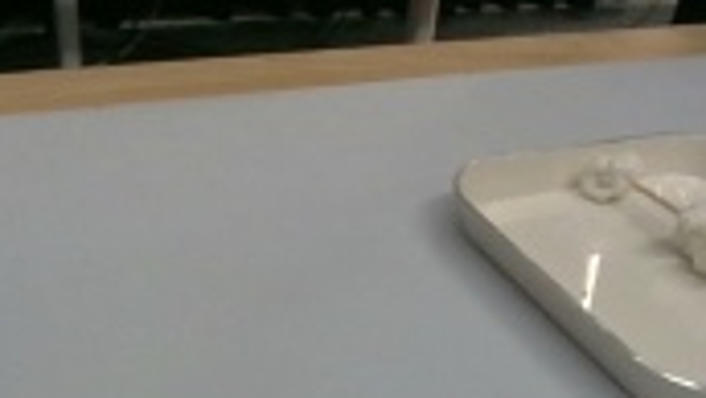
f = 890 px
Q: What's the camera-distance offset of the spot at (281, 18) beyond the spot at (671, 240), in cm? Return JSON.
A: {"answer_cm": 193.4}
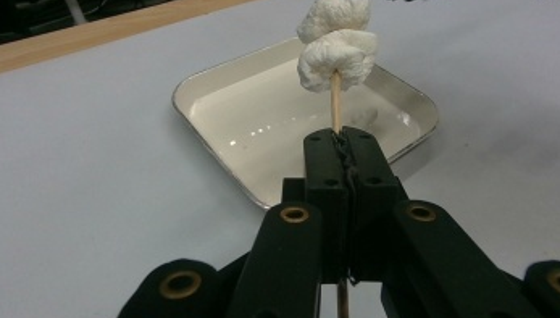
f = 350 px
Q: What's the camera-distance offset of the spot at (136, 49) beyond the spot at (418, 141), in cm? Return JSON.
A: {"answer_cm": 11.5}
